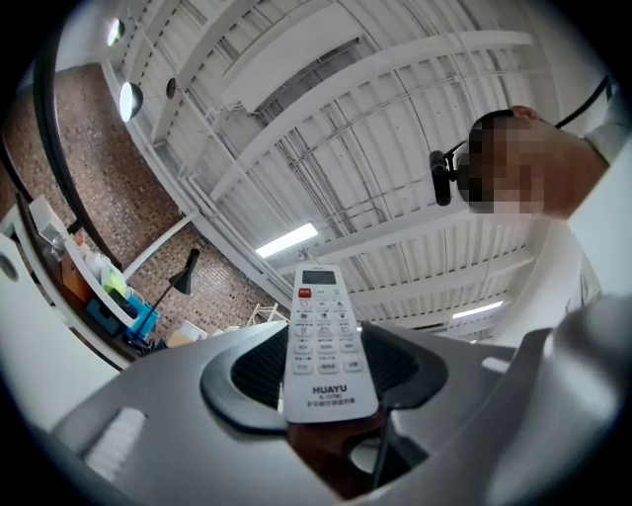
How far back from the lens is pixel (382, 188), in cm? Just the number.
185
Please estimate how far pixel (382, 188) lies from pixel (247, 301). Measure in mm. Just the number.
3133
